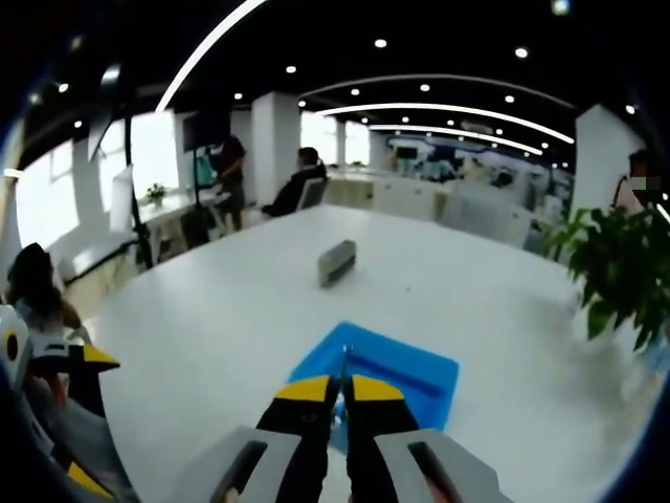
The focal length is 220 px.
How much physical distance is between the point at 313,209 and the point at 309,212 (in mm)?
77

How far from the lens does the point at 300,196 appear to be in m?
1.626

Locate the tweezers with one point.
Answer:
(344, 362)

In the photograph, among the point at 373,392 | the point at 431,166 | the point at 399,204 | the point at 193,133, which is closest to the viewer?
the point at 373,392

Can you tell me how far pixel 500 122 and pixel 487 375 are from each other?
5368mm

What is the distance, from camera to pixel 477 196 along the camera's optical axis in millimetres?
1214

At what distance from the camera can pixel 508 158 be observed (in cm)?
329.6

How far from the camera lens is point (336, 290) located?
45.8 centimetres

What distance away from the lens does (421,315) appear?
0.383 meters

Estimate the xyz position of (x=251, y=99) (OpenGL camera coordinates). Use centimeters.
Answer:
(-162.5, 315.8, -304.2)

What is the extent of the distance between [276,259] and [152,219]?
1691 mm

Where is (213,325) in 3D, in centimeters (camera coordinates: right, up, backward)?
(-22.9, -10.7, -35.0)

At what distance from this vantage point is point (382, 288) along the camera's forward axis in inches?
18.30

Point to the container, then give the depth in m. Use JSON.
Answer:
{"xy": [403, 371], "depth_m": 0.264}

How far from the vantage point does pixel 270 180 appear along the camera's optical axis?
3.587m

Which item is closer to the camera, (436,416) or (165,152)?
(436,416)

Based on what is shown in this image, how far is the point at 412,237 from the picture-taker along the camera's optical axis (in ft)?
2.453

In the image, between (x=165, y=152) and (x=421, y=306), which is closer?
(x=421, y=306)

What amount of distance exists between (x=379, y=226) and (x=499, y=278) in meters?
0.491
